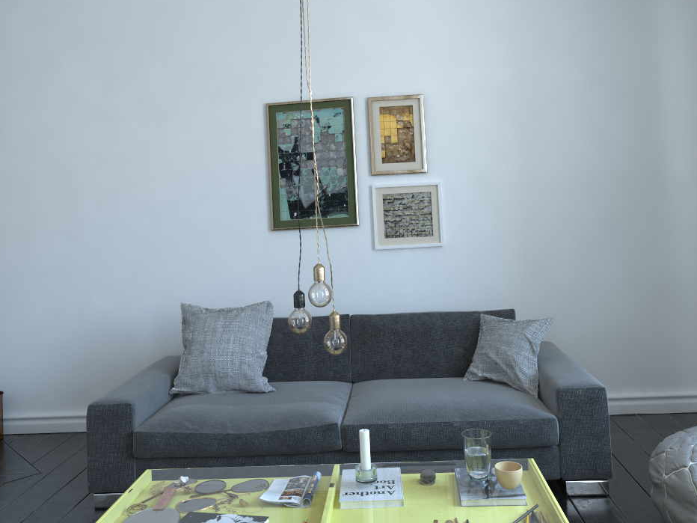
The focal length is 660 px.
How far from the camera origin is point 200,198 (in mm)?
4220

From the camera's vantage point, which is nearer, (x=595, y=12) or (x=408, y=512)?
(x=595, y=12)

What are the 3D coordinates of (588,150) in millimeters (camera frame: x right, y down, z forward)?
(1498, -686, 4028)

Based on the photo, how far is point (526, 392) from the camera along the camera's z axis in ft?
11.1

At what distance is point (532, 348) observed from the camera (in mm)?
3413

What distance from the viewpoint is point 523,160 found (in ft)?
13.3

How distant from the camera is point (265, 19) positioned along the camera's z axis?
13.5ft

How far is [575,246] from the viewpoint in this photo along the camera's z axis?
408 cm

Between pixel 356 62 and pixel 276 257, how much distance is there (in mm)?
1344

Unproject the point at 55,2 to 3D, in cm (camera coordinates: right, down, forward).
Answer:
(-193, -170, 419)

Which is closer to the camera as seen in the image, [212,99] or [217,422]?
[217,422]

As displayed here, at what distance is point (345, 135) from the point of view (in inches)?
162

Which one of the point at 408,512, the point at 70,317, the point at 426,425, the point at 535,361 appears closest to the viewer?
the point at 426,425

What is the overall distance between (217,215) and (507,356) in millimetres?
1984

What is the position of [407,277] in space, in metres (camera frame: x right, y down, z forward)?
(0.37, 0.09, 4.17)

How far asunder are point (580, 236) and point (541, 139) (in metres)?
0.65

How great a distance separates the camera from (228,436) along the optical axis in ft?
10.2

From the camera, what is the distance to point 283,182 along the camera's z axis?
4.17 m

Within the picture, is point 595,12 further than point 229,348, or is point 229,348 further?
point 595,12

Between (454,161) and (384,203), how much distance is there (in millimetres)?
518

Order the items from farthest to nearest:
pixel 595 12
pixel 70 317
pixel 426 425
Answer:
pixel 70 317
pixel 595 12
pixel 426 425

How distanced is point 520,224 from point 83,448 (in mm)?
2941

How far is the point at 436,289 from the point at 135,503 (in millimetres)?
8523
